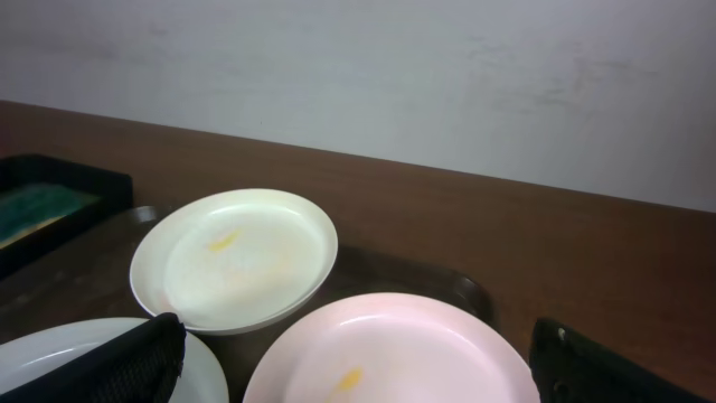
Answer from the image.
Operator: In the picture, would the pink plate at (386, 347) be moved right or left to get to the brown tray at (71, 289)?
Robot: left
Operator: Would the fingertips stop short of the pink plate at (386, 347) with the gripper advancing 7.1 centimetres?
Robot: yes
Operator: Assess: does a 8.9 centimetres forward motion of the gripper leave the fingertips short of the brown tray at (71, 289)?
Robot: yes
